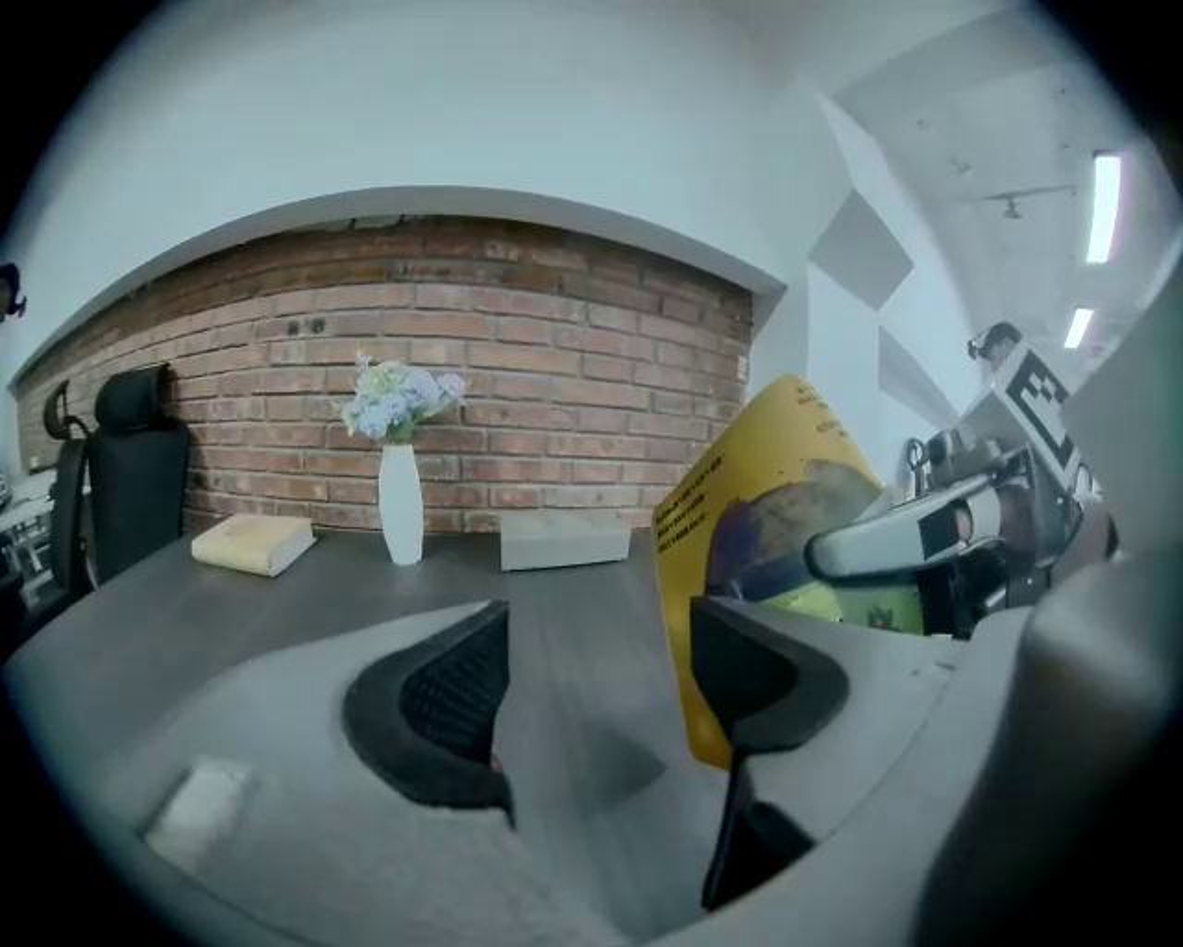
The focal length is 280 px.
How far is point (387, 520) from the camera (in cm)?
41.1
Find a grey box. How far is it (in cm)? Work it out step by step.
Pixel: (566, 542)
Edges: (499, 542), (630, 533)
Size in pixels = √((630 - 499)² + (542 - 533)²) = 131 px
Actual size ≈ 24.1 cm
Depth = focal length · actual size / size in pixels = 280 · 24.1 / 131 = 51.5 cm
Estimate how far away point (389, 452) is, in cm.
39.6
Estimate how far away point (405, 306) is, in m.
0.464
